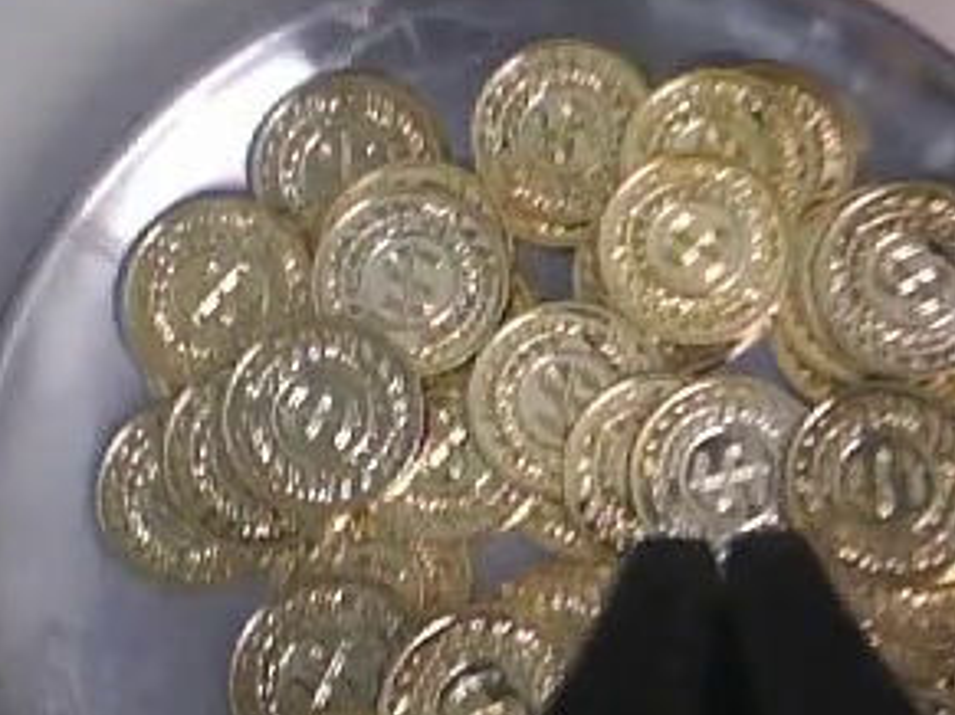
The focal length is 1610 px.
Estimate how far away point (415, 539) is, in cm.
27.4
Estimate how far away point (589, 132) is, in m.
0.29
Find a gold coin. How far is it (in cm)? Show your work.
Position in the image: (214, 270)
Edge pixels: (129, 342), (280, 221)
Span in the image = √((280 − 129)² + (342 − 221)²) = 193 px
True span ≈ 3.3 cm
Distance = focal length × true span / span in the image = 1610 × 3.3 / 193 = 27.5 cm
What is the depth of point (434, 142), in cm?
28.9
